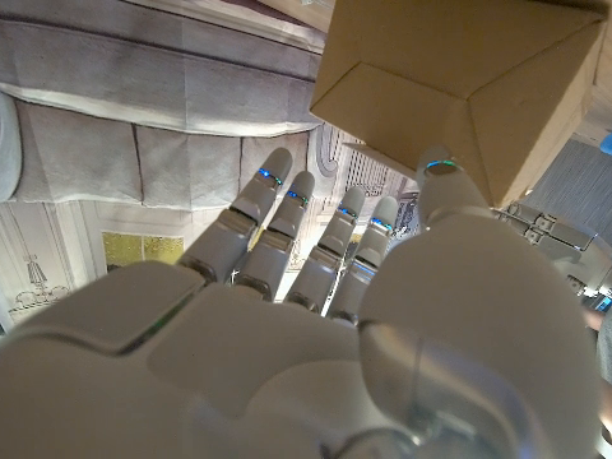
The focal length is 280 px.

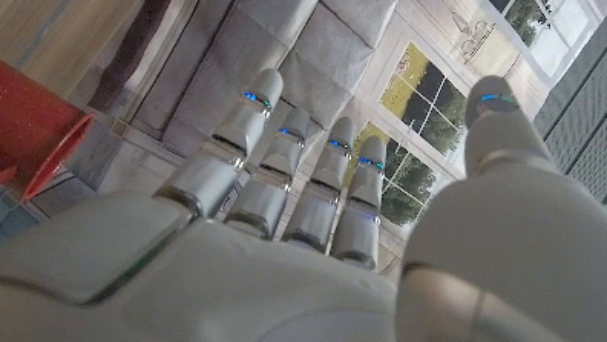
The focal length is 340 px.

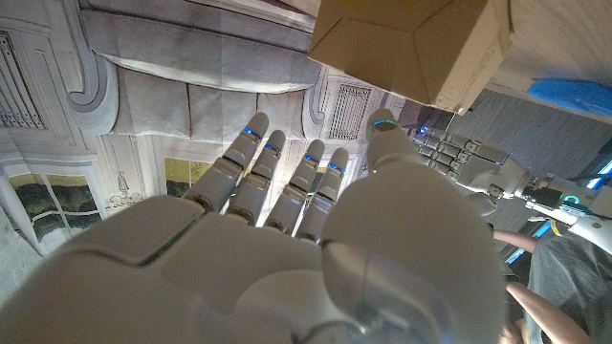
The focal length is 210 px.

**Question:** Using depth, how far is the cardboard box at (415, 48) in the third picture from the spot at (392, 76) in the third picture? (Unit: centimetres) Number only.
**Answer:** 2.3

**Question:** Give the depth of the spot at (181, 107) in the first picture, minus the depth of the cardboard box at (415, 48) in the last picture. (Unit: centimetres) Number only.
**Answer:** 38.8

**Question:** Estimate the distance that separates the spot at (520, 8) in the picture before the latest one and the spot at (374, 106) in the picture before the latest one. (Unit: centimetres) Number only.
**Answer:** 43.4

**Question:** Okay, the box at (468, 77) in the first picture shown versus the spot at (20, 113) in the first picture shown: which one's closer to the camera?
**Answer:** box at (468, 77) in the first picture shown

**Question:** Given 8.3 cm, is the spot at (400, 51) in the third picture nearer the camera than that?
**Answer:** nope

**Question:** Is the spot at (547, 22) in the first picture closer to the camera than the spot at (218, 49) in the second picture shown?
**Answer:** yep

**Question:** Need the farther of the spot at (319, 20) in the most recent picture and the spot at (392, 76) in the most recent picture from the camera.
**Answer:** spot at (319, 20) in the most recent picture

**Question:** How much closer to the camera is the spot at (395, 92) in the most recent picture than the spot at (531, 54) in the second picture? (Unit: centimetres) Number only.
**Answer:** 60.3

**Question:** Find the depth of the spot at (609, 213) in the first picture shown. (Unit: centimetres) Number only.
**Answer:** 141.6

